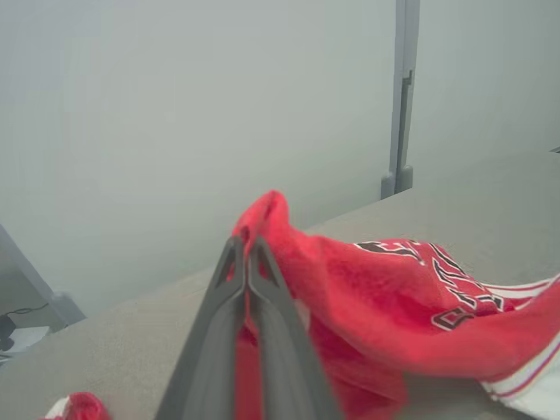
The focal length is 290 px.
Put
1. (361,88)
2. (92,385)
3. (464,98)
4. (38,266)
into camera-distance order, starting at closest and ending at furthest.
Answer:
(92,385)
(38,266)
(361,88)
(464,98)

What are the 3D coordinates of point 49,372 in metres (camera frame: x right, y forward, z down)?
(-0.293, 0.329, 0.209)

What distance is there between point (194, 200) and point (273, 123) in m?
0.249

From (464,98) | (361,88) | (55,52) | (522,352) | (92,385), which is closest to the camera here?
(522,352)

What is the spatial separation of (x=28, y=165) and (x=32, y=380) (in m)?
0.360

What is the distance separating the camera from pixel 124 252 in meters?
0.621

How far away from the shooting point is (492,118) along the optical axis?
3.086ft

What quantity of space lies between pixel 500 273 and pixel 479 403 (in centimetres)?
15.9

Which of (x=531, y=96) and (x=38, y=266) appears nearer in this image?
(x=38, y=266)

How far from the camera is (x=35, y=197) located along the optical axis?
0.492 m

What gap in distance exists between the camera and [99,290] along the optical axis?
0.636 meters

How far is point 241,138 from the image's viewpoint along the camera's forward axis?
61.9cm

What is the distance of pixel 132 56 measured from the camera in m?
0.461

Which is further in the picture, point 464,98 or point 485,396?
point 464,98

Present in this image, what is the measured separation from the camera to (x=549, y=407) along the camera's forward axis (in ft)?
0.713

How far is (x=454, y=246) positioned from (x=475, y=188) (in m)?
0.176

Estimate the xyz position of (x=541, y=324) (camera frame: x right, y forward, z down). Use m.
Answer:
(0.201, 0.235, 0.088)

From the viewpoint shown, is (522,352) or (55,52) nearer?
(522,352)

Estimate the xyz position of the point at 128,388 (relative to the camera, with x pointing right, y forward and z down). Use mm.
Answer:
(-163, 293, 194)

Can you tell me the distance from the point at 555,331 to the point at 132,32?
645 millimetres

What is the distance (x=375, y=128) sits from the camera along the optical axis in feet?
2.514

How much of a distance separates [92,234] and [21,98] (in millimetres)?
287

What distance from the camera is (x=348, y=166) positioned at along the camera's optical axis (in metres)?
0.784
